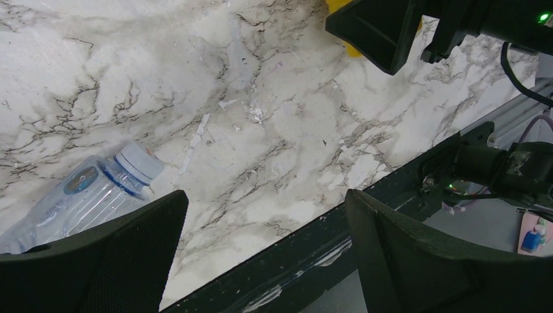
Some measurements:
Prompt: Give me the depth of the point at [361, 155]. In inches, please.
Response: 14.7

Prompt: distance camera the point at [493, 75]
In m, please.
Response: 0.479

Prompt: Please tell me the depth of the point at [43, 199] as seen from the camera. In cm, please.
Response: 19.7

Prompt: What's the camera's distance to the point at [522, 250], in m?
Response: 0.763

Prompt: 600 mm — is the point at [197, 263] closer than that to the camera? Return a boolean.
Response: true

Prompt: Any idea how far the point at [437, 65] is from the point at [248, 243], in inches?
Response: 14.1

